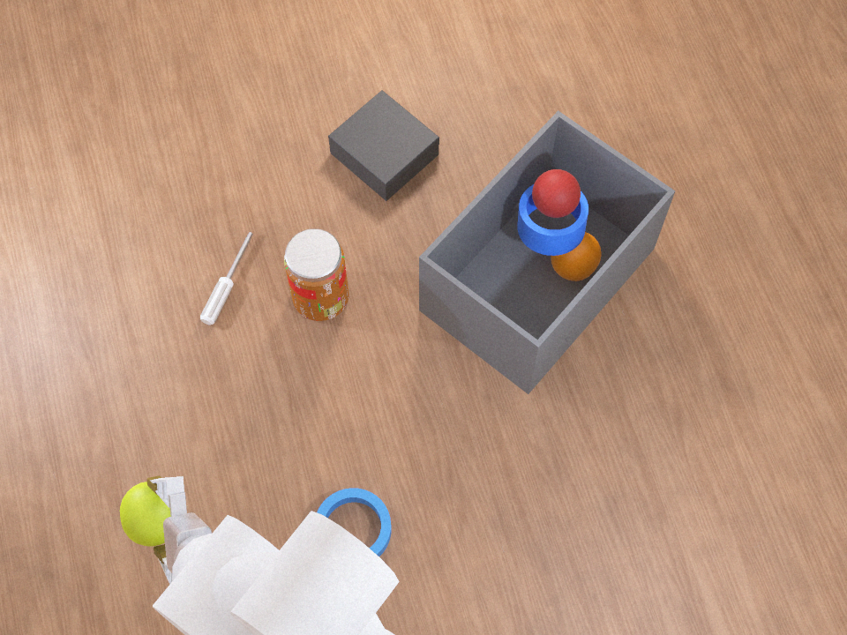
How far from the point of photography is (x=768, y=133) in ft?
6.323

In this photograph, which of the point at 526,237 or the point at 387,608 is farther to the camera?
the point at 526,237

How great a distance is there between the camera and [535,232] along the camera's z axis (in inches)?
67.64

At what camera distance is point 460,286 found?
1.631 metres

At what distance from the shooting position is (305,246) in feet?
5.541

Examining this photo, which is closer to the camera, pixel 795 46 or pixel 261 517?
pixel 261 517

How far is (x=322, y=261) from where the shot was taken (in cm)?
168.0

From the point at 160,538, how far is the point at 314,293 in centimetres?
39.7

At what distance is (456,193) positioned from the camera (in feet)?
6.179

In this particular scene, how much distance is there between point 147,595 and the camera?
163.6 centimetres

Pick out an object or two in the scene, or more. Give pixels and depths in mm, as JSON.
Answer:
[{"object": "box", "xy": [384, 145], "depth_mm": 1858}, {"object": "jar", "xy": [317, 274], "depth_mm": 1672}]

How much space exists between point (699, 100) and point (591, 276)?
1.179 ft

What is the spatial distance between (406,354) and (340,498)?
0.235m

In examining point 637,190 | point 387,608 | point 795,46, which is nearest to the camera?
point 387,608

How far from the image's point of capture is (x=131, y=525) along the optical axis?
149.8 centimetres

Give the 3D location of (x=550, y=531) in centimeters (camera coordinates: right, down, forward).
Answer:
(17.0, 28.6, 167.1)

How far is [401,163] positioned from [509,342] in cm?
35.5

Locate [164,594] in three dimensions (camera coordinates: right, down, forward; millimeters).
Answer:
(-260, 278, 1254)
